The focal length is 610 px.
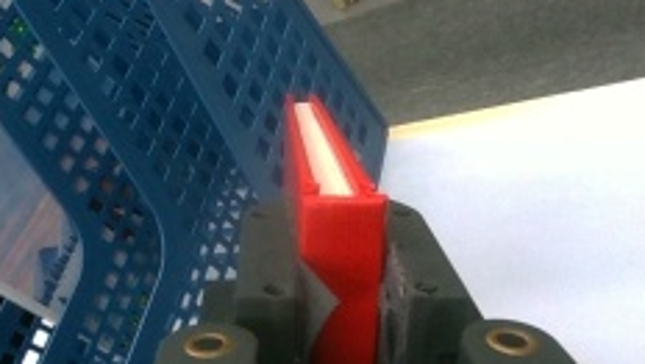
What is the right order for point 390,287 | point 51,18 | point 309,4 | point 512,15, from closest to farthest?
point 390,287, point 51,18, point 512,15, point 309,4

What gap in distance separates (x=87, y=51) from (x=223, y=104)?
0.320 ft

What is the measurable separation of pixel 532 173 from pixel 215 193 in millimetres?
205

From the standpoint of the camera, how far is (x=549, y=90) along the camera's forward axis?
4.276 ft

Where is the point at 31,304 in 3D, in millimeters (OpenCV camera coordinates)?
(-194, 81, 384)

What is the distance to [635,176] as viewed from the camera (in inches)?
13.79

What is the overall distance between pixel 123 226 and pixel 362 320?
15.30 inches

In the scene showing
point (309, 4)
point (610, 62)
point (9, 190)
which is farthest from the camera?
point (309, 4)

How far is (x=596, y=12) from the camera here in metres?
1.365

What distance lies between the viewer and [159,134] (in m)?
0.377

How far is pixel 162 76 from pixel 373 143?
15.7cm

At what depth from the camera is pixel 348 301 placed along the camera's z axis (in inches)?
3.55

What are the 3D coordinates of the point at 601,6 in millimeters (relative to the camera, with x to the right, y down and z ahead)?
(597, -376, 1367)

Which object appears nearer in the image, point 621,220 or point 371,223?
point 371,223

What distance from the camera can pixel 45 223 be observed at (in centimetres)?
39.6

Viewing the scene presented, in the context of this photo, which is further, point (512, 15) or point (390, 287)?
point (512, 15)

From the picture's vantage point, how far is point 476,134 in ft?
1.388

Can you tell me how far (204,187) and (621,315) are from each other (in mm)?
255

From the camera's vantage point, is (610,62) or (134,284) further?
(610,62)

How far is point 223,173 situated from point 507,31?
3.946 feet

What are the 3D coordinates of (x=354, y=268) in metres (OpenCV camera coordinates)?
(0.005, 0.013, 0.090)

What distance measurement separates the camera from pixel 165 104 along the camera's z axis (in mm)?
389

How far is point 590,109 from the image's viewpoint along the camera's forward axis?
39.1cm
